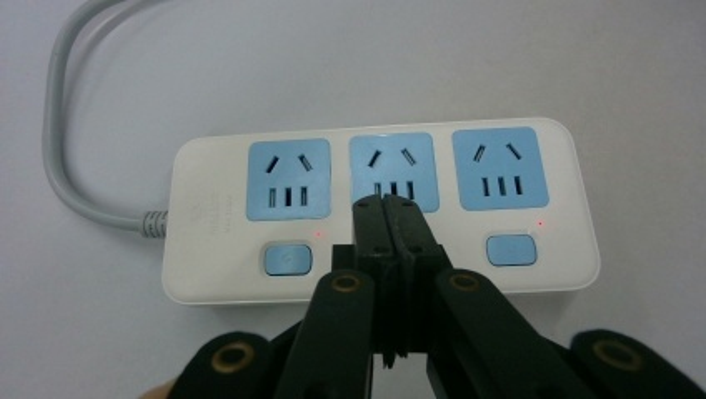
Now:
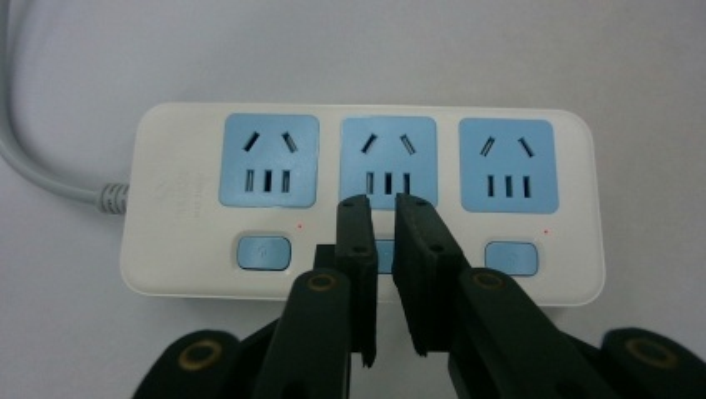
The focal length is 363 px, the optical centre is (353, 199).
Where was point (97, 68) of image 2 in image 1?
[135, 117]
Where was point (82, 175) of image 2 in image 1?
[124, 208]
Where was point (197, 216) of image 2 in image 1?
[228, 232]
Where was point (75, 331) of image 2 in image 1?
[120, 348]
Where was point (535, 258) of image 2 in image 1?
[533, 248]
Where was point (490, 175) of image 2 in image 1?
[484, 177]
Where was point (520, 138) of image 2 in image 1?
[507, 144]
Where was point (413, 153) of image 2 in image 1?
[414, 164]
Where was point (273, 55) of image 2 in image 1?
[286, 93]
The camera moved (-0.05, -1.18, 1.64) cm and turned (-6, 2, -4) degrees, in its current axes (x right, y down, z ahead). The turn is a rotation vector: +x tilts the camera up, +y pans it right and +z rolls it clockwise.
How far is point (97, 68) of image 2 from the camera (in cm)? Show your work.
Same point in image 1: (135, 117)
Lens distortion: small
Corrected for the turn = (135, 117) rotated by (6, -2, 4) degrees = (118, 57)
Parallax in x = 118 - 97 = 21 px
Pixels from centre = 118 - 353 = -235 px
Depth = (focal length * move right - pixels from centre * move ahead) / parallax = (363 * (-0.05) - (-235) * 1.64) / 21 = (-18.15 - (-385.4)) / 21 = 367.25 / 21 = 17.5 cm
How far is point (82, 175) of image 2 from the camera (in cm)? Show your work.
Same point in image 1: (124, 208)
Lens distortion: small
Corrected for the turn = (124, 208) rotated by (6, -2, 4) degrees = (106, 153)
Parallax in x = 106 - 82 = 24 px
Pixels from centre = 106 - 353 = -247 px
Depth = (focal length * move right - pixels from centre * move ahead) / parallax = (363 * (-0.05) - (-247) * 1.64) / 24 = (-18.15 - (-405.08)) / 24 = 386.93 / 24 = 16.1 cm
